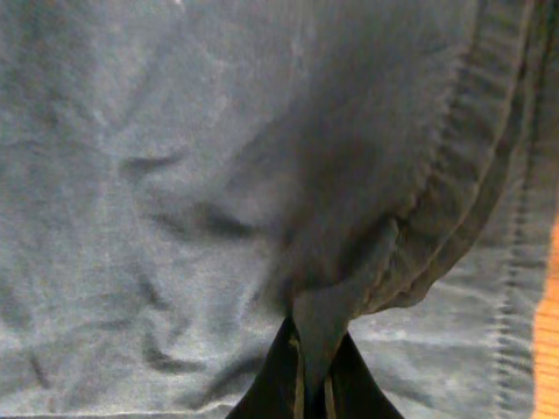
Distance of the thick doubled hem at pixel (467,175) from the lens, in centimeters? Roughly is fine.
12 cm.
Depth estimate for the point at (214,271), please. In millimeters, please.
139 mm.
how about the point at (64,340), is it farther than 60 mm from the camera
Yes.
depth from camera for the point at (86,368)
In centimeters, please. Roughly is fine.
16 cm.
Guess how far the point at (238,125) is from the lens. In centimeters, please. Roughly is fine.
13 cm.
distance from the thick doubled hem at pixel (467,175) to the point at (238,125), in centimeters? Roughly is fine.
8 cm.
